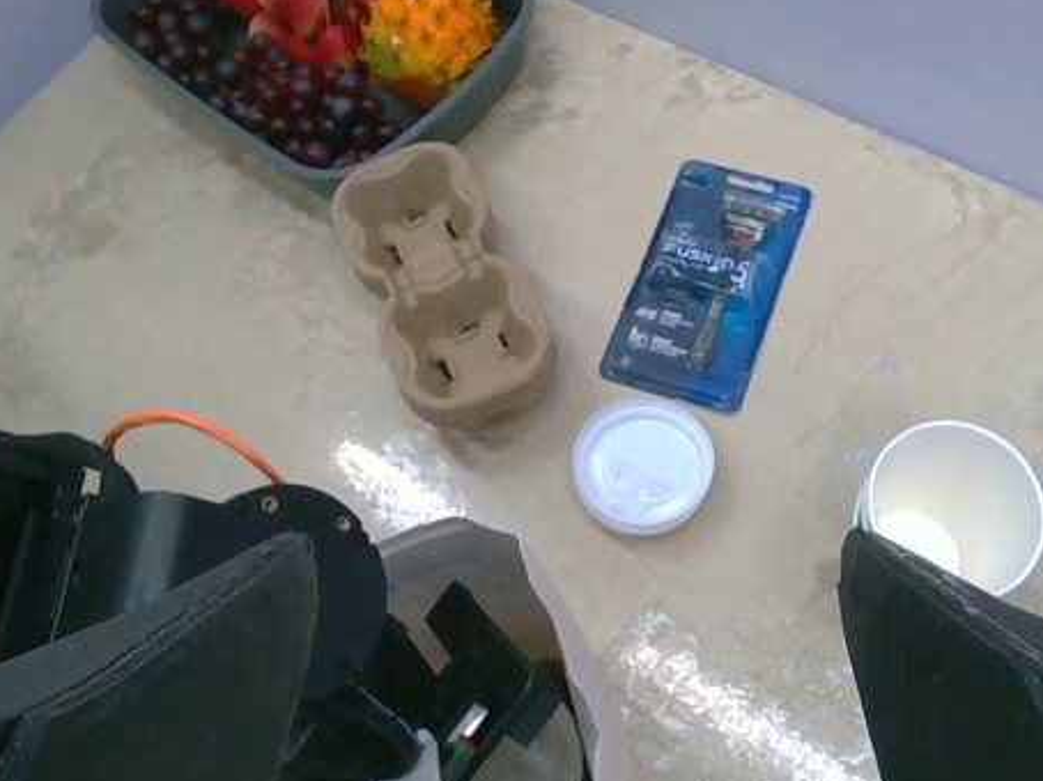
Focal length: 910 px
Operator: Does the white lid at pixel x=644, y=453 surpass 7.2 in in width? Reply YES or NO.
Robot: NO
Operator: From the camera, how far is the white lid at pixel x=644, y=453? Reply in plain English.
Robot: The white lid at pixel x=644, y=453 is at a depth of 0.603 m.
